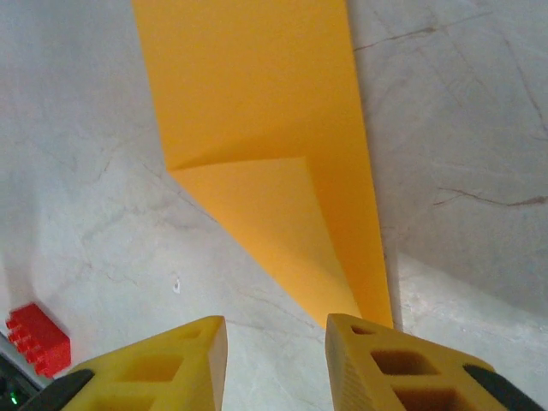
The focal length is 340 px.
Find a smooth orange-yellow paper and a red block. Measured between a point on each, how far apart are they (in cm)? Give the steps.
Smooth orange-yellow paper: at (253, 83), depth ≈ 12.6 cm
Red block: at (37, 337), depth ≈ 27.8 cm
Offset across the image ≈ 24.5 cm
Depth offset = 27.8 − 12.6 = 15.2 cm
Distance = √(offset across the image² + depth offset²) = √(24.5² + 15.2²) = 28.8 cm
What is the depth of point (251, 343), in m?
0.16
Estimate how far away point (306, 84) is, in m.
0.12
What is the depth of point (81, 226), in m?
0.23
